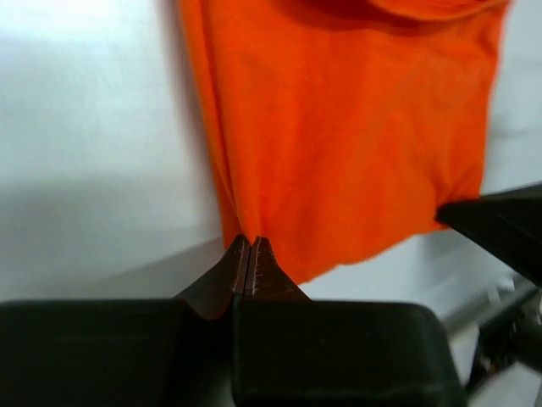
point (290,182) depth (from camera)	0.172 m
depth offset point (445,238) relative to point (361,181)	0.092 m
farther item, point (202,298) vs point (73,146)	point (73,146)
point (52,256) depth estimate	0.121 m
camera depth of point (245,127)	0.151 m
